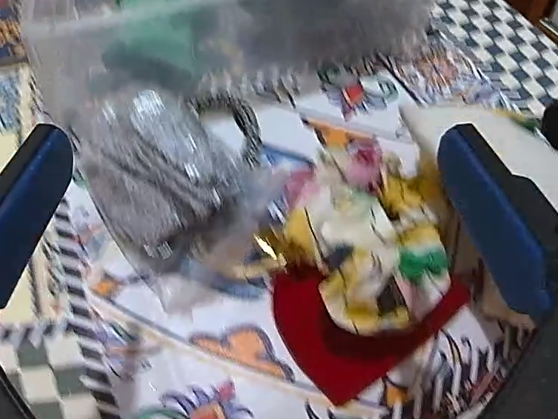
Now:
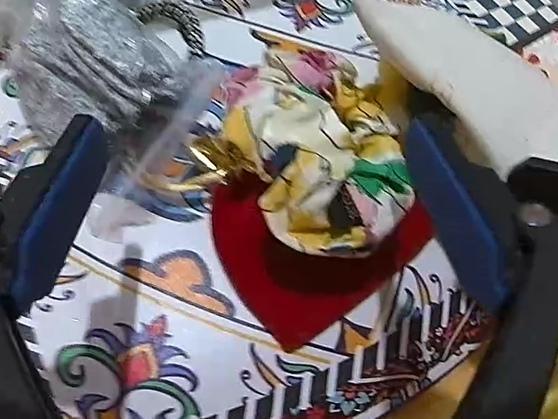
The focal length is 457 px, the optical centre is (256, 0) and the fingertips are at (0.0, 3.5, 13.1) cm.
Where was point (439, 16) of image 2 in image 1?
[475, 108]
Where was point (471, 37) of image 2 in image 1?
[503, 129]
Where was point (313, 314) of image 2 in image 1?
[359, 376]
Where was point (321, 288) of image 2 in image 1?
[367, 354]
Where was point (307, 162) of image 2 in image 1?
[360, 259]
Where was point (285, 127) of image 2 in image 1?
[341, 227]
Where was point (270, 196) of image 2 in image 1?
[329, 287]
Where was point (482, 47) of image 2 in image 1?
[513, 137]
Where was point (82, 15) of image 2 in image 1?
[152, 122]
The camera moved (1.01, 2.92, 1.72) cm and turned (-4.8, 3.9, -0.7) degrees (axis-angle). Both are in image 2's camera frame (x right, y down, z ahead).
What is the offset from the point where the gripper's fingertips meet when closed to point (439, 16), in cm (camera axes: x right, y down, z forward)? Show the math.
Match in image 1: (475, 108)
Lens distortion: too large to triangulate
Depth ≈ 16.8 cm
Right of the camera ≈ 7.1 cm
Down from the camera ≈ 0.6 cm
Offset = (right, down, depth) - fingertips = (7.1, 0.6, 16.8) - (0.0, 3.5, 13.1) = (7.1, -2.9, 3.7) cm
Between the fingers? no
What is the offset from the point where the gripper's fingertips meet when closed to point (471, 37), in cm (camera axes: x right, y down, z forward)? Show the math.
Match in image 1: (503, 129)
Lens distortion: too large to triangulate
Depth ≈ 15.8 cm
Right of the camera ≈ 8.1 cm
Down from the camera ≈ 1.4 cm
Offset = (right, down, depth) - fingertips = (8.1, 1.4, 15.8) - (0.0, 3.5, 13.1) = (8.1, -2.1, 2.7) cm
Between the fingers? no
